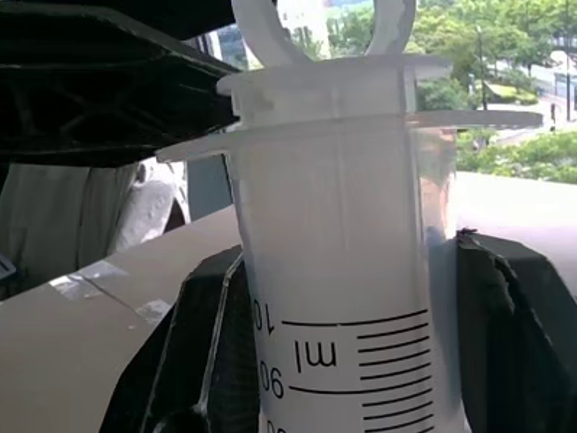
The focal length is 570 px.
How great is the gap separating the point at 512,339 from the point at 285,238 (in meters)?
0.033

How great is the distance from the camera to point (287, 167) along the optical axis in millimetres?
79

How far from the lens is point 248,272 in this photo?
0.089 meters

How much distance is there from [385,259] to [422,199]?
0.033ft

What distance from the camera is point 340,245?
79mm

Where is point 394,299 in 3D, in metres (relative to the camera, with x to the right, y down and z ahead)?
(0.015, 0.012, 0.081)

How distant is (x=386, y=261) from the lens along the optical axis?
3.16 inches

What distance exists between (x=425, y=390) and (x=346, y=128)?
41 mm

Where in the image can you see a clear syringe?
[336,299]

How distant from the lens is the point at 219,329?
7.3cm

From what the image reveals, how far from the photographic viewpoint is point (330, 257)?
80 millimetres

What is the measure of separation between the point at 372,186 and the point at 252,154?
1.7cm

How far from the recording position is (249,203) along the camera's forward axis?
0.275 ft

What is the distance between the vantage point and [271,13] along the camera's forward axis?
0.082 meters

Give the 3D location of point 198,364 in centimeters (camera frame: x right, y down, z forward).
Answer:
(-1.0, 1.7, 6.6)
